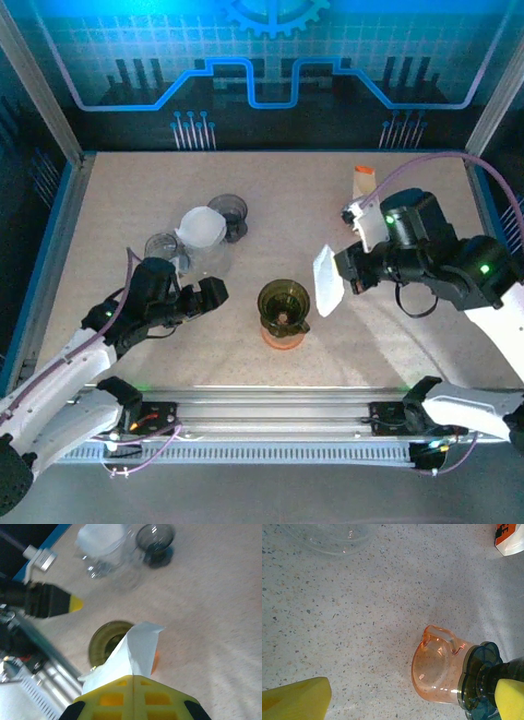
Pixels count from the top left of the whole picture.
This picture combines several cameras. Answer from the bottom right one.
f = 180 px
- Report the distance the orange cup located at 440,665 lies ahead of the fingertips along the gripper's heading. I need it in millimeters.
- 112 mm
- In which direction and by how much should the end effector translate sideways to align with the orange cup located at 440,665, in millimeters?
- Right by 36 mm
